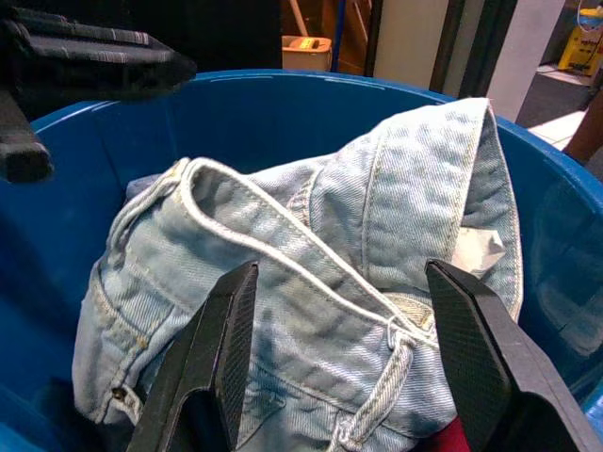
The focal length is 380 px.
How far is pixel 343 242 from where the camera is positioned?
20.6cm

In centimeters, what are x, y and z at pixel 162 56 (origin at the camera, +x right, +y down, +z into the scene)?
(-5.7, -6.8, 15.7)

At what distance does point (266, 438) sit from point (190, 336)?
115mm

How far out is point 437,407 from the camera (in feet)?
0.510

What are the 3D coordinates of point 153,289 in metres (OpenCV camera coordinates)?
(-0.063, 0.029, 0.164)

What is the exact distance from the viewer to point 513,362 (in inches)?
2.77

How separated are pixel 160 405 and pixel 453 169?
0.544ft

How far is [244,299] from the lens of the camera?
0.094 m

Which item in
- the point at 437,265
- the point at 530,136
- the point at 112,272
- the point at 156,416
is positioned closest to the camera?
the point at 156,416

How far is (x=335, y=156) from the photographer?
0.207 m

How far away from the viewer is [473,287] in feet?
0.299

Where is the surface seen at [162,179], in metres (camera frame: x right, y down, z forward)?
(-0.056, -0.017, 0.154)

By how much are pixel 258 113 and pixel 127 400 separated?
22.3cm

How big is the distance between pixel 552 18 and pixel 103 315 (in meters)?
1.227

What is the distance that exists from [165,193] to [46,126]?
11.8 cm

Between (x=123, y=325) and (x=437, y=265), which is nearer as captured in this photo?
(x=437, y=265)

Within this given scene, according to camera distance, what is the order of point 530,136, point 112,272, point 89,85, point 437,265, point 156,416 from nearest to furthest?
point 156,416 < point 437,265 < point 89,85 < point 112,272 < point 530,136

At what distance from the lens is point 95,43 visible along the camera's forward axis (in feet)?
0.454

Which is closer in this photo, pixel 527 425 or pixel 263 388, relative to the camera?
pixel 527 425

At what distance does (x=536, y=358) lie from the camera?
72mm

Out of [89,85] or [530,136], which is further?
[530,136]

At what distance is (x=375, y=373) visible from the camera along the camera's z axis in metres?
0.159

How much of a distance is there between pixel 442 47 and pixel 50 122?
0.890 m
